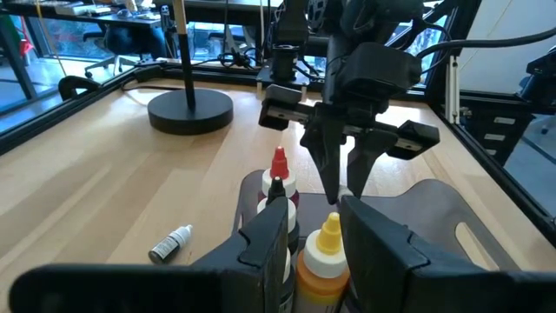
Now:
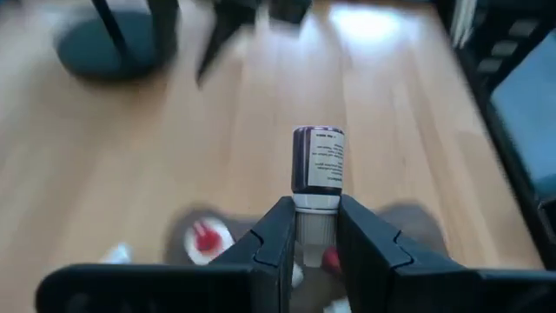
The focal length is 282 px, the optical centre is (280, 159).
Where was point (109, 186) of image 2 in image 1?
[176, 193]
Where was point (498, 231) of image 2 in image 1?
[523, 245]
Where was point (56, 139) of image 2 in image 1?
[136, 162]
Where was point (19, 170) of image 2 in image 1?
[106, 179]
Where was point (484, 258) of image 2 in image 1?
[515, 264]
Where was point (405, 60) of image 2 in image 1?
hidden
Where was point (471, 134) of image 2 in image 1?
[478, 178]
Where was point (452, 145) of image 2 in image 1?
[463, 184]
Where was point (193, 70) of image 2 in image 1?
[244, 130]
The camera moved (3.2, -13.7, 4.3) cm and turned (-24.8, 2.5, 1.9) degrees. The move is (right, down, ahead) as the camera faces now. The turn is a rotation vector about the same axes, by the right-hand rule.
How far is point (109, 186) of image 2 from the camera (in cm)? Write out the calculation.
Match in image 1: (176, 193)
Lens distortion: small
With the camera's turn undone = (176, 193) rotated by (24.8, -2.5, -1.9) degrees = (156, 71)
Parallax in y = 71 − 186 = -115 px
Pixels from centre = 71 − 159 = -88 px
Depth = (focal length × move down − pixels from centre × move ahead) ÷ parallax = (282 × (-13.7) − (-88) × 4.3) ÷ (-115) = (-3863.4 − (-378.4)) ÷ (-115) = -3485 ÷ (-115) = 30.3 cm
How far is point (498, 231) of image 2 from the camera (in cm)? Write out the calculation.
Match in image 1: (523, 245)
Lens distortion: small
With the camera's turn undone = (523, 245) rotated by (24.8, -2.5, -1.9) degrees = (497, 112)
Parallax in y = 112 − 231 = -119 px
Pixels from centre = 112 − 159 = -47 px
Depth = (focal length × move down − pixels from centre × move ahead) ÷ parallax = (282 × (-13.7) − (-47) × 4.3) ÷ (-119) = (-3863.4 − (-202.1)) ÷ (-119) = -3661.3 ÷ (-119) = 30.8 cm
